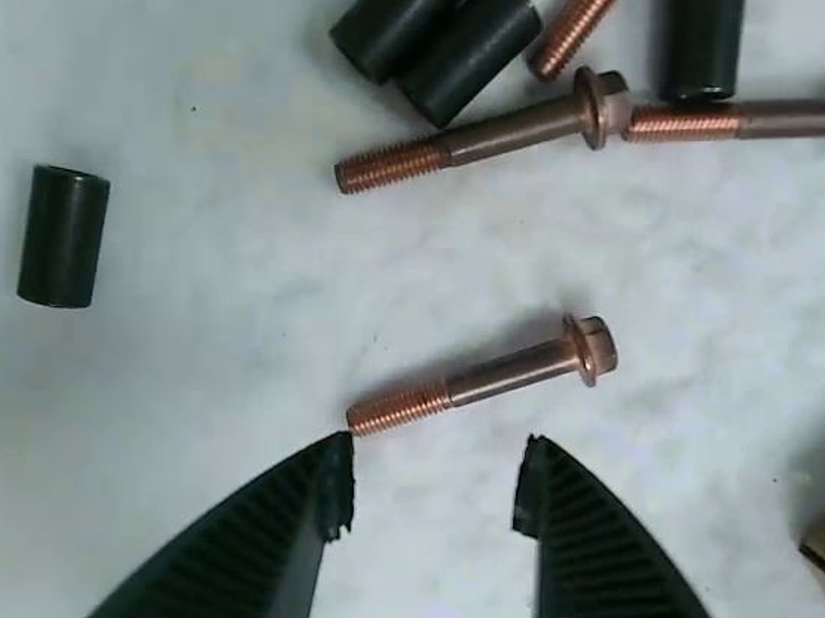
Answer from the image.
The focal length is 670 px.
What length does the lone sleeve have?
Roughly 0.034 m at its longest.

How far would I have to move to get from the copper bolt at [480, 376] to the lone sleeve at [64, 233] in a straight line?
0.110 m

